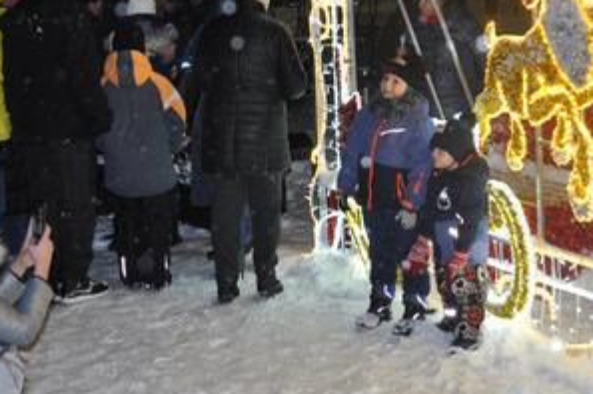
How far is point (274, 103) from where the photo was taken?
653 centimetres

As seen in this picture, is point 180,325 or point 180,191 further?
point 180,191

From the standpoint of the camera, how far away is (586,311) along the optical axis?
5.82 m

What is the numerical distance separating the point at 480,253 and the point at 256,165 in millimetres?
1562

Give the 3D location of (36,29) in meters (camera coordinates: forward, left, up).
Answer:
(6.43, 1.52, 0.99)

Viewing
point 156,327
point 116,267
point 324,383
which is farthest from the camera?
point 116,267

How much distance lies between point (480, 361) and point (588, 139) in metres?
1.21

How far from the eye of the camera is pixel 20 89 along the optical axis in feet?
21.4

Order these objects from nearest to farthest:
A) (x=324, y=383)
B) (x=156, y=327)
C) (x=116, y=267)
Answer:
1. (x=324, y=383)
2. (x=156, y=327)
3. (x=116, y=267)

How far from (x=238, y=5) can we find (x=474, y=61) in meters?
2.31

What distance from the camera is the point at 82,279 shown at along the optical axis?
7.02 meters

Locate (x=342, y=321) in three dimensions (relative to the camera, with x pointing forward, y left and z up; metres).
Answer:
(6.13, -0.26, -0.69)

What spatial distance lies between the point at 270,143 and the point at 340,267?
1.08 meters

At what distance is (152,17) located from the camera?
7.85 meters

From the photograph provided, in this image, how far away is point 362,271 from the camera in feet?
23.0

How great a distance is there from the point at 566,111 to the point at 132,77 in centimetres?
279

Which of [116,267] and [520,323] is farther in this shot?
[116,267]

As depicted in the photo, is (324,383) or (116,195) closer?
(324,383)

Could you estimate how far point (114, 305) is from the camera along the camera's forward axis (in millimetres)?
6774

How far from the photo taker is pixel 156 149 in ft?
22.4

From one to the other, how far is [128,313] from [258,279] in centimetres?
79

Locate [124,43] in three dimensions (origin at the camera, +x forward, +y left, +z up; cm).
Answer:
(679, 107, 96)

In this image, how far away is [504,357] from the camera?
17.5 feet
